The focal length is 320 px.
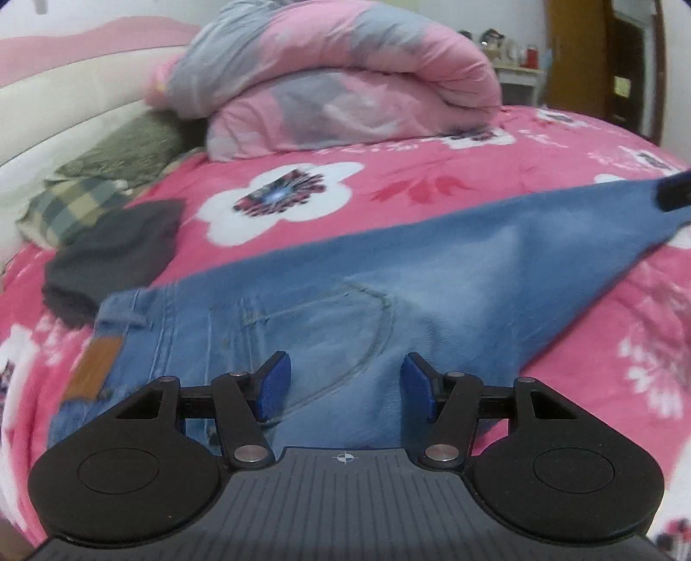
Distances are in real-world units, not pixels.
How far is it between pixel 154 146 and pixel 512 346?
2.460ft

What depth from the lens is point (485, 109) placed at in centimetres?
59.7

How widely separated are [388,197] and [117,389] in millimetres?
360

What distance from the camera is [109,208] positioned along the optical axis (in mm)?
470

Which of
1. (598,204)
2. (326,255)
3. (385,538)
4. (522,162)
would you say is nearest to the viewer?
(385,538)

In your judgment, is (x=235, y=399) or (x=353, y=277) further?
(x=353, y=277)

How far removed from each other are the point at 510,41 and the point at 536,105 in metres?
0.503

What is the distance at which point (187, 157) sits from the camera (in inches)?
24.91

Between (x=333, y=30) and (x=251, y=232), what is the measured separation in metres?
0.454

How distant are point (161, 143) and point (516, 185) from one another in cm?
71.5

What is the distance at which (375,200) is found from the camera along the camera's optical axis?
396 mm

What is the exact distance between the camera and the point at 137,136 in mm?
571

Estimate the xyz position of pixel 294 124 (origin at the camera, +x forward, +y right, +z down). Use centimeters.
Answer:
(58.4, -10.3, -31.8)

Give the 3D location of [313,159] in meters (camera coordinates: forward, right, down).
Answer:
(0.550, -0.059, -0.225)

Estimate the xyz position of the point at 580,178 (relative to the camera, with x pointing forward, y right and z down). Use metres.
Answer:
(0.428, 0.402, -0.182)

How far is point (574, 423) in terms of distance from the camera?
0.060m

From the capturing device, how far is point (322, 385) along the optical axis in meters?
0.161

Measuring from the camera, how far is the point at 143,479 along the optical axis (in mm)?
45

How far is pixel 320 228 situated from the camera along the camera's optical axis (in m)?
0.353

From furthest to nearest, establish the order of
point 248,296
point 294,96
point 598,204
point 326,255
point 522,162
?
point 294,96
point 522,162
point 598,204
point 326,255
point 248,296

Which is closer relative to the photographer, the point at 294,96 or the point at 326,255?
the point at 326,255

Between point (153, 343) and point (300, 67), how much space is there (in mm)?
587
